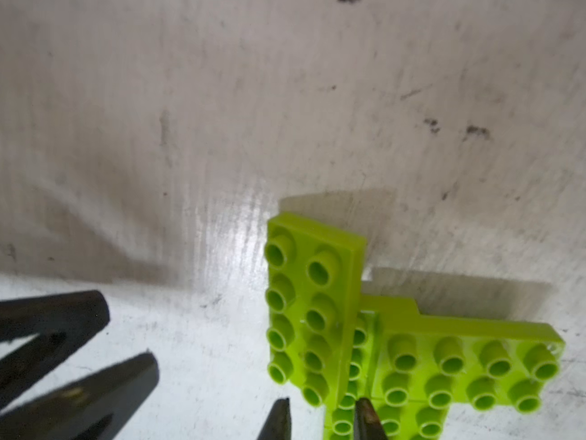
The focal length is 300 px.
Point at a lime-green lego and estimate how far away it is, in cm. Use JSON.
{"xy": [315, 257], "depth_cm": 8.8}
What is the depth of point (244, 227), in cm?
10.9
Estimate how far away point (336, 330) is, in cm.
9.7
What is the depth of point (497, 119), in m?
0.096
